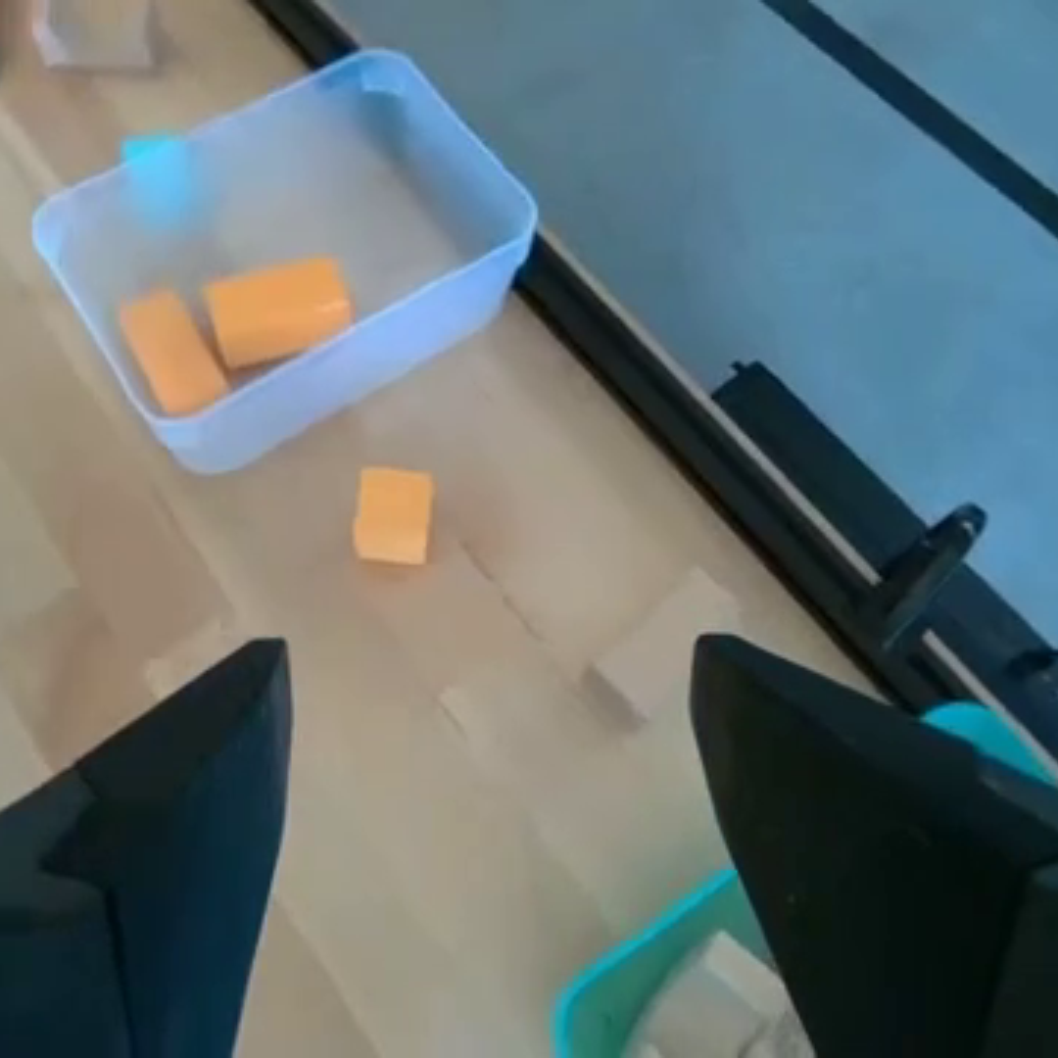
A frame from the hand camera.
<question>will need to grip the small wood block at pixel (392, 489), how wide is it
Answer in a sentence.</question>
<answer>To grasp the small wood block at pixel (392, 489), the gripper must open about 3.0 cm.</answer>
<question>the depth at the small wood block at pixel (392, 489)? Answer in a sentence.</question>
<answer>In camera coordinates, the small wood block at pixel (392, 489) has a depth of 39.4 cm.</answer>
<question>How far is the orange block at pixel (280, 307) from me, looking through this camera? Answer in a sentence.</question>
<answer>From the viewpoint of this photo, the orange block at pixel (280, 307) is 43.2 cm away.</answer>
